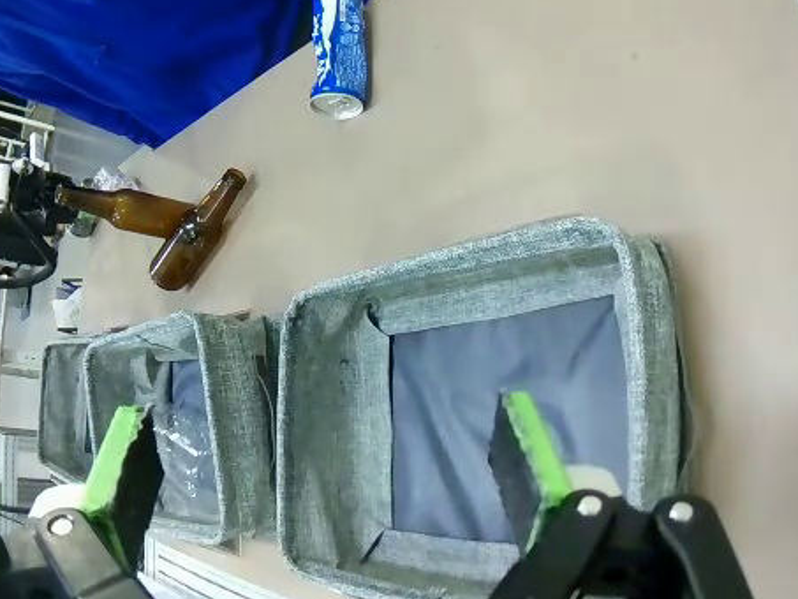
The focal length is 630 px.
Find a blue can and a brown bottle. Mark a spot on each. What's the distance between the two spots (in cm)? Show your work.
Blue can: at (337, 7), depth ~ 59.5 cm
Brown bottle: at (180, 261), depth ~ 78.8 cm
Gap across the image ~ 32.0 cm
Depth gap = 78.8 - 59.5 = 19.3 cm
Straight-line distance = sqrt(gap across the image**2 + depth gap**2) = sqrt(32.0**2 + 19.3**2) = 37.4 cm
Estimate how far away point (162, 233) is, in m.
0.804
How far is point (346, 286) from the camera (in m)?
0.456
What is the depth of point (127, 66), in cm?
83.0
